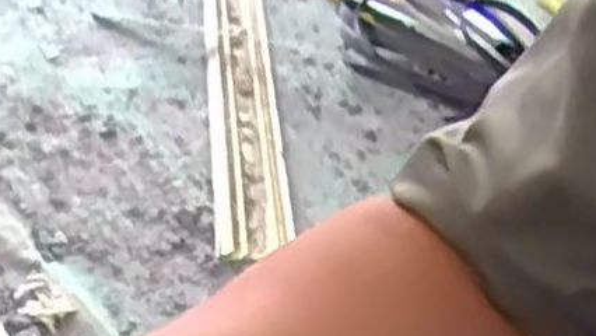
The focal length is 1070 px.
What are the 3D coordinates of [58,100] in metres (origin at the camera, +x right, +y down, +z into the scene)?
(-0.285, -0.081, 1.254)

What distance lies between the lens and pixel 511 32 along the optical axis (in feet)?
4.39

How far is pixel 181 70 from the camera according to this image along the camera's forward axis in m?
1.32

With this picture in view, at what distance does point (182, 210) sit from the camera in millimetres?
1120

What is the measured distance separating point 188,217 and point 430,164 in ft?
2.44

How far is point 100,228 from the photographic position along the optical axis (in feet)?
3.58

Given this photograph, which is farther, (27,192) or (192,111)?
(192,111)

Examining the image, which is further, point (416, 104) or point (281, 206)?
point (416, 104)

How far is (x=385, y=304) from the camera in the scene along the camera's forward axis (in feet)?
1.14

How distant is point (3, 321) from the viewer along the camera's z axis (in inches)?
37.82

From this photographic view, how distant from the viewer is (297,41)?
1.41 meters

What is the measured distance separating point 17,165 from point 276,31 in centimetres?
41.8

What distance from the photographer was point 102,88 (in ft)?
4.21

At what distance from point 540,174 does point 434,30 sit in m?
1.07

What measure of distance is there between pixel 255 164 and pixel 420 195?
0.80 metres

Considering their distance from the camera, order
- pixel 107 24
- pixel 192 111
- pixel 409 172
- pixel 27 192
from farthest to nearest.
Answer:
pixel 107 24 → pixel 192 111 → pixel 27 192 → pixel 409 172

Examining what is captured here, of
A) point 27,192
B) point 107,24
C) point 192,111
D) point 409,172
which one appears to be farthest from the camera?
point 107,24

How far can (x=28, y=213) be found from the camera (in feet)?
3.57

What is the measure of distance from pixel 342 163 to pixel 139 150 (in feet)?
0.75

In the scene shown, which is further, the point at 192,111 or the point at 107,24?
the point at 107,24

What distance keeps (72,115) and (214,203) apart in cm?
23.0

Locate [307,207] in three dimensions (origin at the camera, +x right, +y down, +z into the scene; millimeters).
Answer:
(9, 42, 1144)

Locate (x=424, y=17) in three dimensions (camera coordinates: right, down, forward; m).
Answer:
(0.157, -0.189, 1.374)
